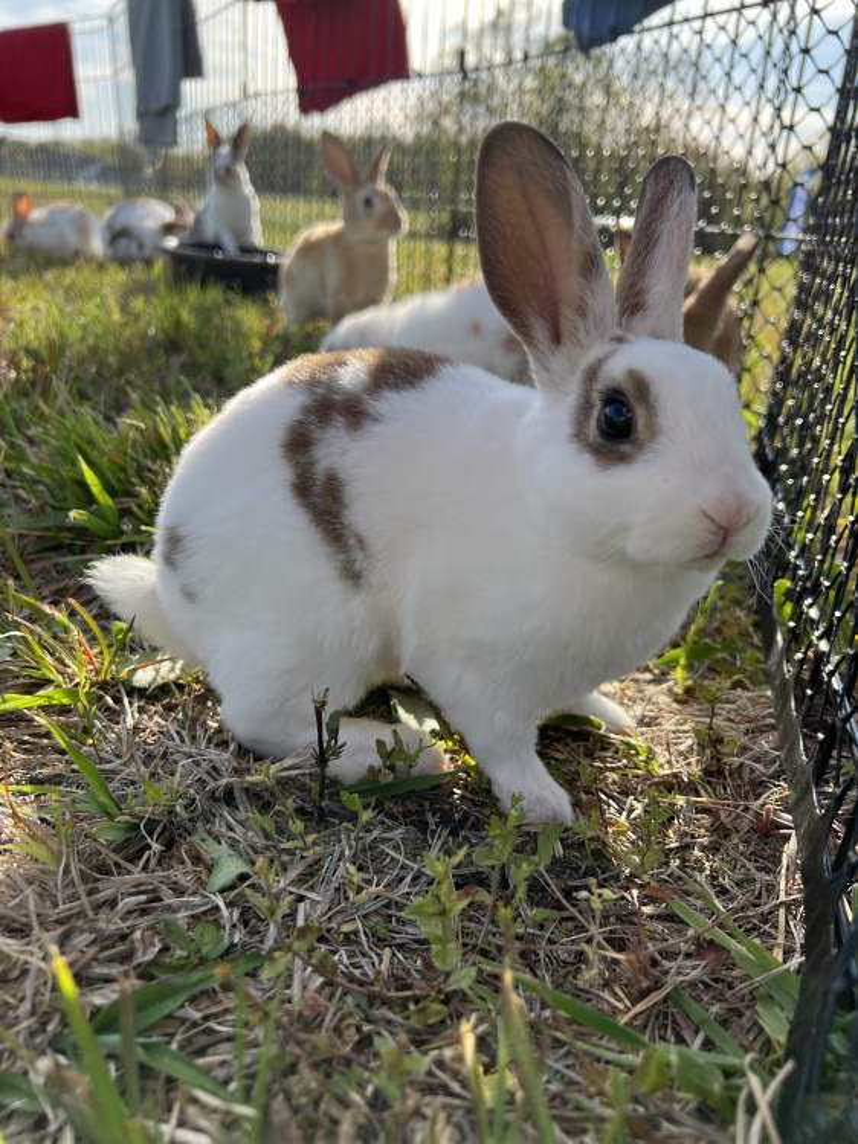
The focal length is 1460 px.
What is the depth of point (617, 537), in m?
0.667
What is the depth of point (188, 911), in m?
0.656
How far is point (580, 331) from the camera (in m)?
0.713
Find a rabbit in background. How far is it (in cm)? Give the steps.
Position in the image: (503, 351)
Edge pixels: (322, 339), (735, 302)
Apparent size = √((735 - 322)² + (339 - 302)²) = 415 px
Physical size ≈ 34.3 cm
Distance = focal length × physical size / apparent size = 1460 × 34.3 / 415 = 120.7 cm
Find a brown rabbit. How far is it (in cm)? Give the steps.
Position in the image: (345, 243)
Edge pixels: (319, 316), (383, 147)
Apparent size = √((383 - 319)² + (316 - 147)²) = 181 px
Physical size ≈ 20.1 cm
Distance = focal length × physical size / apparent size = 1460 × 20.1 / 181 = 162.1 cm
